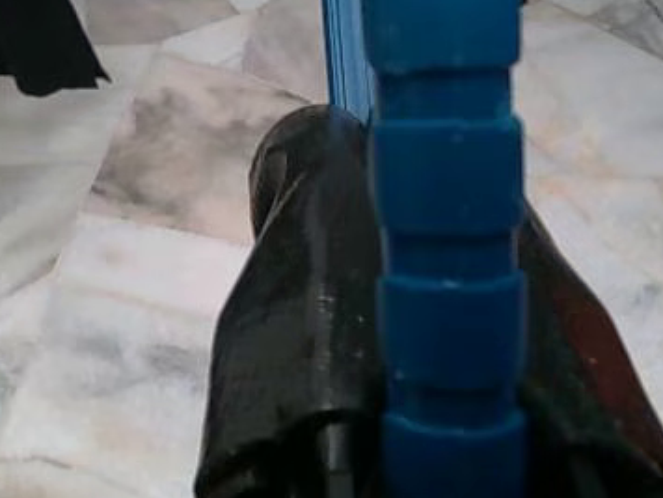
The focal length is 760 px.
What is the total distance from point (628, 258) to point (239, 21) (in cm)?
75.1

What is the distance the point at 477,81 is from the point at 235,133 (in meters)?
1.072

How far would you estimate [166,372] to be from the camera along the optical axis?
0.879 metres

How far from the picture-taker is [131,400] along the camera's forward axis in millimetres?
863

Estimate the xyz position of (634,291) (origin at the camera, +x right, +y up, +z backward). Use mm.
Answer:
(334, -45, -885)

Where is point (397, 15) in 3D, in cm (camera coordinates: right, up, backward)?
(0.6, 2.0, -6.4)

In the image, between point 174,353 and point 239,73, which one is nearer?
point 174,353

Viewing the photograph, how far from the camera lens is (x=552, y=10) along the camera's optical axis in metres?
1.200

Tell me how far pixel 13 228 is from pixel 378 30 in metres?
1.091

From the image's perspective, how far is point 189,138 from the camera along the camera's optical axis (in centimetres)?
111.7

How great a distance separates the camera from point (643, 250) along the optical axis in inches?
36.11

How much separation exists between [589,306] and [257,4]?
4.326 ft

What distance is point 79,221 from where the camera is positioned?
1044mm

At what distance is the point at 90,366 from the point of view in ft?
2.935

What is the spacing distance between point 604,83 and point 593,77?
0.058 ft

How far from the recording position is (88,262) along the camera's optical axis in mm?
996

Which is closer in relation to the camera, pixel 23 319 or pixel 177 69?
pixel 23 319

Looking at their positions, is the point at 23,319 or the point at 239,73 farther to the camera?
the point at 239,73

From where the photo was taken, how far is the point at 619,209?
0.953 metres

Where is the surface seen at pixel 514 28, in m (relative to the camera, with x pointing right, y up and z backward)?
(0.016, 0.019, -0.065)

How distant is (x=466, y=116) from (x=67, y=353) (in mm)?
921
